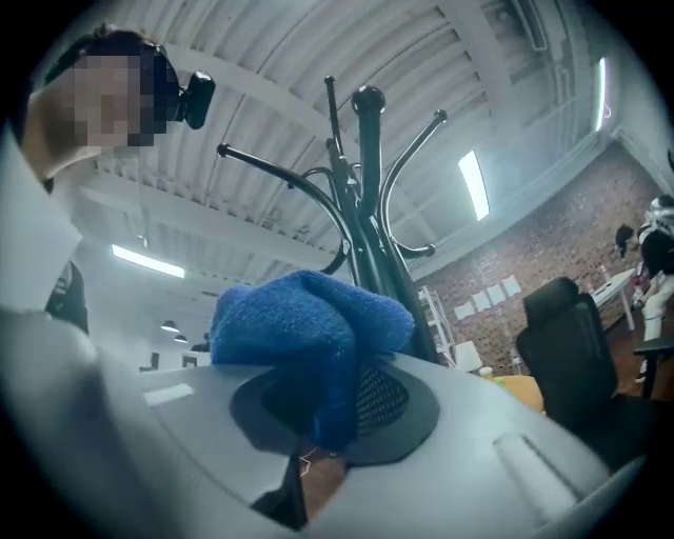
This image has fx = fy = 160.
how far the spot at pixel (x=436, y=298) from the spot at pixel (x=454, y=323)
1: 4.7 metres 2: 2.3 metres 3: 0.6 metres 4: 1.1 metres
3
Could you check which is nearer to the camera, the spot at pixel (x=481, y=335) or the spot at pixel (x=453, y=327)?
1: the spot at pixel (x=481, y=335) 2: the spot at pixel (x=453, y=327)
1
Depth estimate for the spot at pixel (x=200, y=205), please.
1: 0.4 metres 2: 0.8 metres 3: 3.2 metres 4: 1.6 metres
4
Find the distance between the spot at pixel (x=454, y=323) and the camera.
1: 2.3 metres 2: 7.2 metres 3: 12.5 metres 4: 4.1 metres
1
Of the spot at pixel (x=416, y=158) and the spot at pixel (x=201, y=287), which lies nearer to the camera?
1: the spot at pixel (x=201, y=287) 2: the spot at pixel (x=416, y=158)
2
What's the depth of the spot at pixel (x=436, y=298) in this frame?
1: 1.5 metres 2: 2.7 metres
2
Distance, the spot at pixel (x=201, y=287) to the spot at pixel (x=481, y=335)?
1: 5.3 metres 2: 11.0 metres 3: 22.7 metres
1
